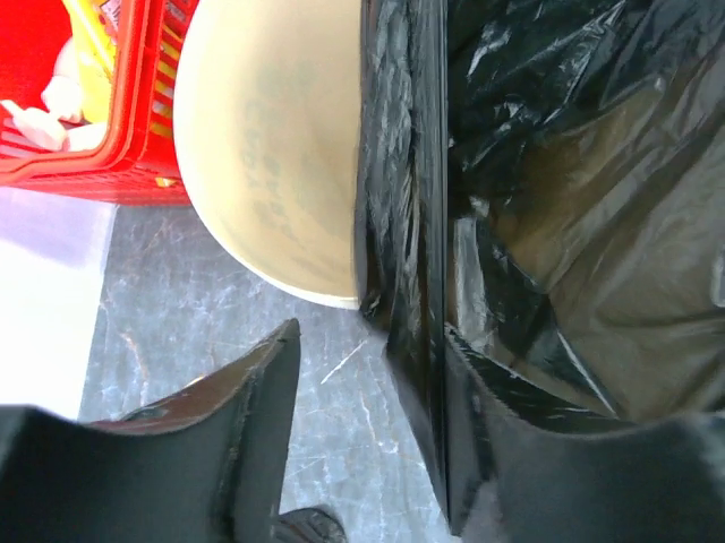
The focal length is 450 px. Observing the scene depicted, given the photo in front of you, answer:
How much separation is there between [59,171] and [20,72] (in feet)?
0.943

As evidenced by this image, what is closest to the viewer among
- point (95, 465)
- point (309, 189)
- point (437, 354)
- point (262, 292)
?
point (95, 465)

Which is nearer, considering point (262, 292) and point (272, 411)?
point (272, 411)

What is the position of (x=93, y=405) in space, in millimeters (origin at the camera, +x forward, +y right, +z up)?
(604, -379, -183)

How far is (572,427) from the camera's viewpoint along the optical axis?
0.065m

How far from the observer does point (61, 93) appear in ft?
1.577

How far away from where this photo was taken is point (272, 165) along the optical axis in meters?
0.328

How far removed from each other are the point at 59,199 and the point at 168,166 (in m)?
0.354

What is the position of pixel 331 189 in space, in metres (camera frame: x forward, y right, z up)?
(0.404, -0.035, 0.076)

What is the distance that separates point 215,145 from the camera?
0.276 meters

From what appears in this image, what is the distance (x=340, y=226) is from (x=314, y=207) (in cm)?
4.0

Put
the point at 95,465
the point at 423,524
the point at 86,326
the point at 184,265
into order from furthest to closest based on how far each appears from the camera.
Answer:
the point at 86,326 > the point at 184,265 > the point at 423,524 > the point at 95,465

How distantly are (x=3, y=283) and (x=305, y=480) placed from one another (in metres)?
0.438

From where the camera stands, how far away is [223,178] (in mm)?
273

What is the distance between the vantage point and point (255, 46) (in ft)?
0.958

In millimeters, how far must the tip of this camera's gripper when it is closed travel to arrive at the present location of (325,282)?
95

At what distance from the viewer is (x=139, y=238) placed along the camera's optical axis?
1.976 feet

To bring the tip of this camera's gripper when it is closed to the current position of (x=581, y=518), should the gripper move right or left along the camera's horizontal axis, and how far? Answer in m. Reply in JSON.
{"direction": "right", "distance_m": 0.026}

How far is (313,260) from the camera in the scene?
1.011 ft

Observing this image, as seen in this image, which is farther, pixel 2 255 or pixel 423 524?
pixel 2 255

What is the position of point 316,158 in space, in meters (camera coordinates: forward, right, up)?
(0.382, -0.045, 0.098)

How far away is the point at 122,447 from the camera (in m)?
0.045

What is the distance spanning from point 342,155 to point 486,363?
0.345 meters

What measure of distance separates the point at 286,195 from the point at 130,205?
35.5cm

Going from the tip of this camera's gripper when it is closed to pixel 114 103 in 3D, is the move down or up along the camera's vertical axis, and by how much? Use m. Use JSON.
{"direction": "up", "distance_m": 0.128}

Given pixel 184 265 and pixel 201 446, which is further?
pixel 184 265

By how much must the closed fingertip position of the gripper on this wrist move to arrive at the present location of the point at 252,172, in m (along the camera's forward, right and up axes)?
(0.155, -0.078, 0.089)
